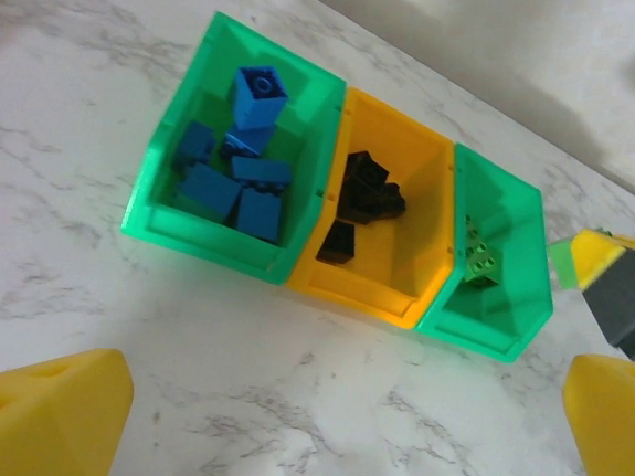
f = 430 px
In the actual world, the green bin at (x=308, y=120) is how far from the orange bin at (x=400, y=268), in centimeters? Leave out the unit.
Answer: 16.4
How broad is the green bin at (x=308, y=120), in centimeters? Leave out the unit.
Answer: 11.9
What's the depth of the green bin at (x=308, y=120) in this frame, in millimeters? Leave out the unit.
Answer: 409
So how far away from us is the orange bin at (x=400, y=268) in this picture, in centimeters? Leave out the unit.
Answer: 40.7
